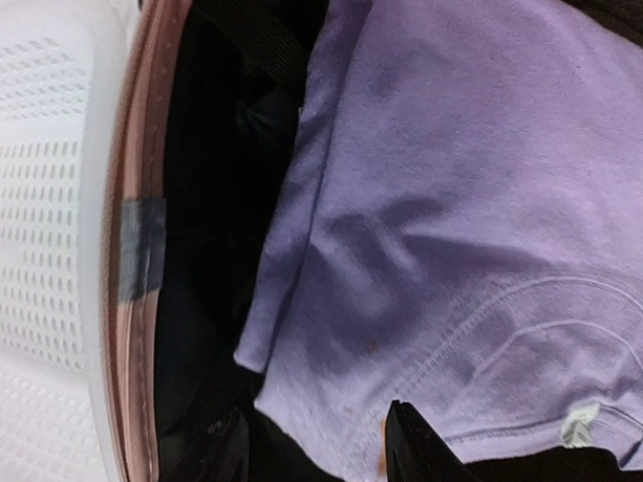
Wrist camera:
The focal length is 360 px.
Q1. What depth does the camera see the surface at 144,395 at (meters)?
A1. That's 0.110 meters.

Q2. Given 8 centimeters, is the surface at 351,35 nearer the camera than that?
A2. no

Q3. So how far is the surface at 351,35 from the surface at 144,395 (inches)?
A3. Roughly 6.4 inches.

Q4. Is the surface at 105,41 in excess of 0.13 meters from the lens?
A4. yes

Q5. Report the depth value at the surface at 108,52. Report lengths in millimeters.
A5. Approximately 195 millimeters.

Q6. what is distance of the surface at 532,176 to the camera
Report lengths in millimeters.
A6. Depth: 127 millimeters.

